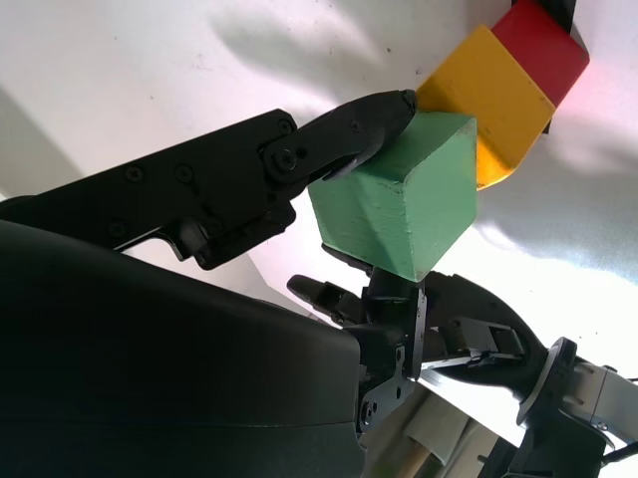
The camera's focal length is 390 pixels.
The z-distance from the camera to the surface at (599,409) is 0.237 meters.
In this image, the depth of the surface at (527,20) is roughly 0.183 meters.
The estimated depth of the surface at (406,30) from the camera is 0.244 meters.
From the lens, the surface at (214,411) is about 0.063 meters away.
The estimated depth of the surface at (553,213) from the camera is 0.275 meters.
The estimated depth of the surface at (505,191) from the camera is 0.288 meters.
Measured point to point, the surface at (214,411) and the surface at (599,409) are 0.265 meters apart.
